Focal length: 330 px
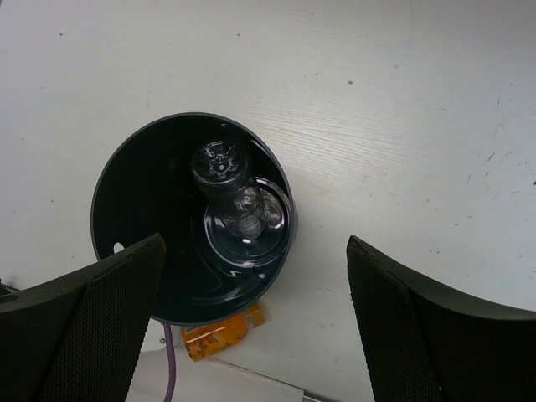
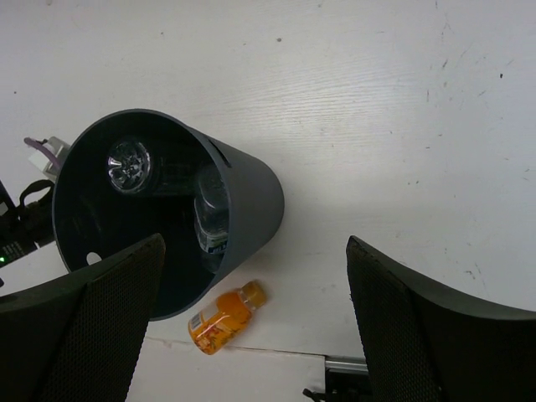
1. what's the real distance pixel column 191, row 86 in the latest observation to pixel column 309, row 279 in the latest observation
36.6 cm
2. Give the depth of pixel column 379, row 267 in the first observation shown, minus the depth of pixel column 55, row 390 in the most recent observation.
2.8 cm
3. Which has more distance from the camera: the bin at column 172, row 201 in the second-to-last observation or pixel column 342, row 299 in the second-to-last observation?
pixel column 342, row 299 in the second-to-last observation
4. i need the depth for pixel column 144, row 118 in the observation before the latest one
57.7 cm
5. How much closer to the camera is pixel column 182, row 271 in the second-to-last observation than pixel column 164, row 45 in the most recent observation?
14.1 cm
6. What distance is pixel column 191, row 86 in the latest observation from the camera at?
54.0 cm
